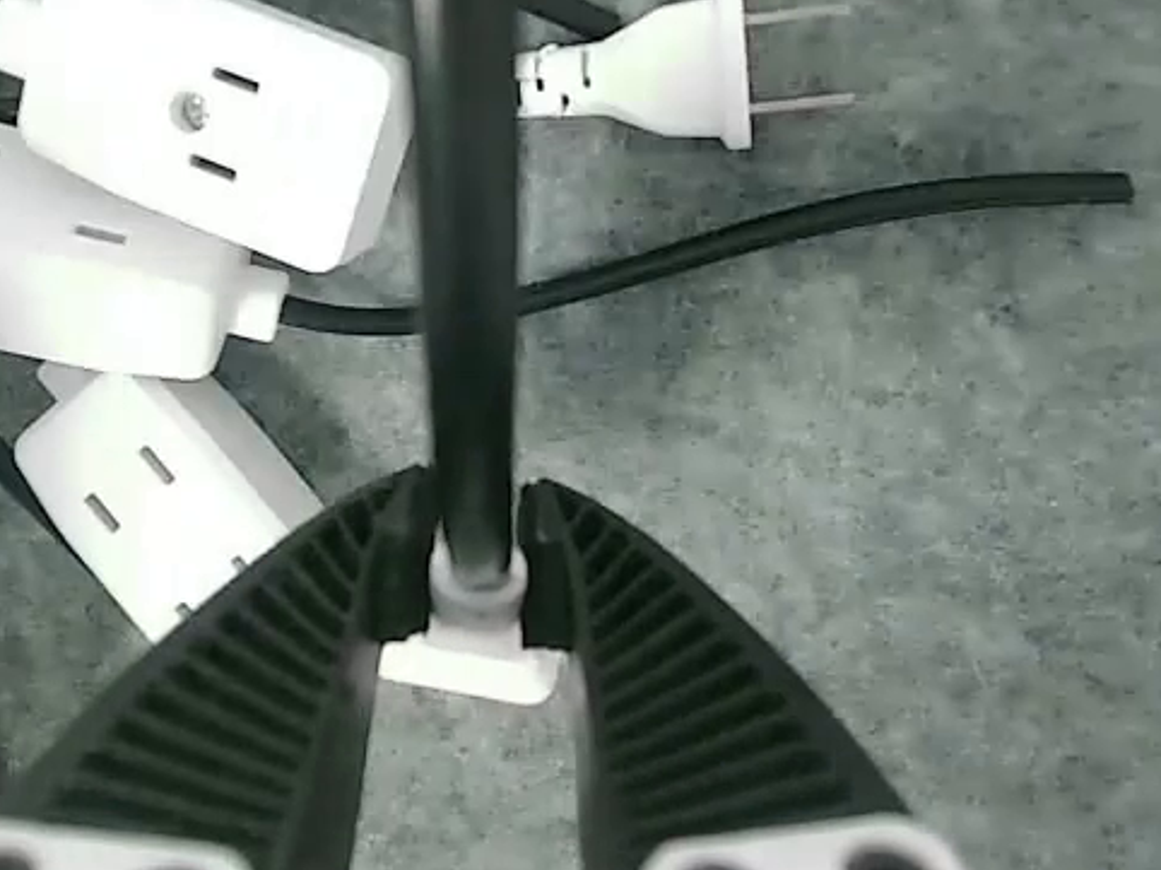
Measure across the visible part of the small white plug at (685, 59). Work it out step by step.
Physical span ≈ 1.9 cm
Endpoints: (685, 1), (685, 136)
Apparent span = 136 − 1 = 135 px
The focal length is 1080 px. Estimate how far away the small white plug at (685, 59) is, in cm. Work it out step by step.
Depth = focal length × physical span ÷ apparent span = 1080 × 1.9 ÷ 135 = 15.2 cm
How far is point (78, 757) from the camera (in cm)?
8.3
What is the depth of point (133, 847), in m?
0.073
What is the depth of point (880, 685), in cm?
18.0
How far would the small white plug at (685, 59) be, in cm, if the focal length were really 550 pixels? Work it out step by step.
Depth = focal length × physical span ÷ apparent span = 550 × 1.9 ÷ 135 = 7.7 cm
